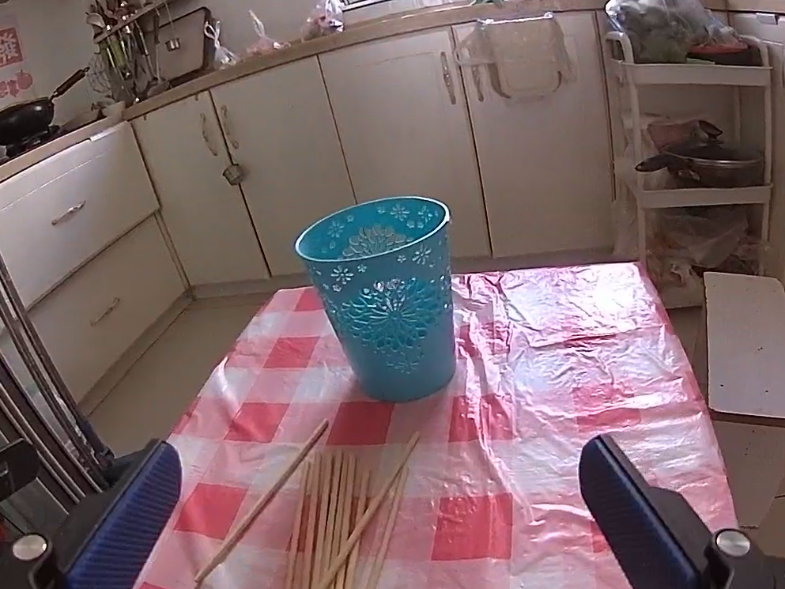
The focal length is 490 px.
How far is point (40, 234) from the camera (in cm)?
108.2
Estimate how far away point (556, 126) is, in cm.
113.5
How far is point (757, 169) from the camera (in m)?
0.820
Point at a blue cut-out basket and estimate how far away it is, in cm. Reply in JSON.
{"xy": [377, 262], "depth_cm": 36.4}
